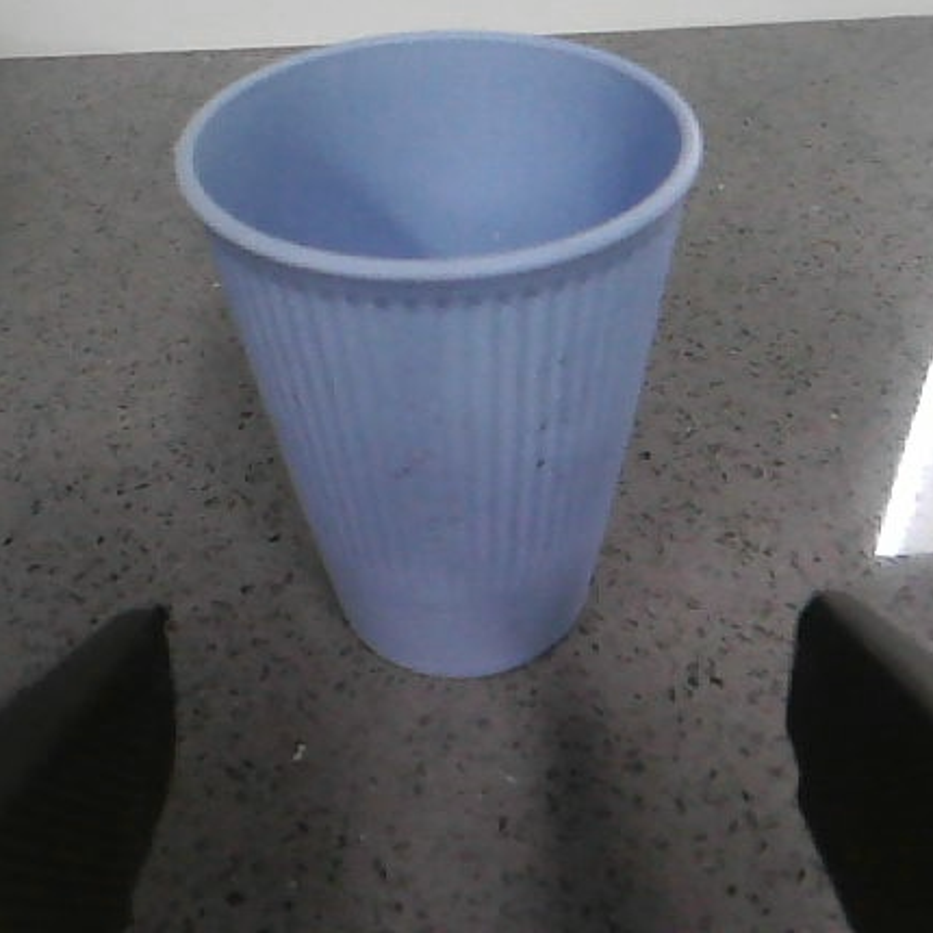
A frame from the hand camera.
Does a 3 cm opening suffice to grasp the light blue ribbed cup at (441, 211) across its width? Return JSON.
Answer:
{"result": false}
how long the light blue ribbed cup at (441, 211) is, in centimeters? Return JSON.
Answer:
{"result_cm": 10.8}
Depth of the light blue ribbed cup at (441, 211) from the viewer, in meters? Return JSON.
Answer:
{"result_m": 0.218}
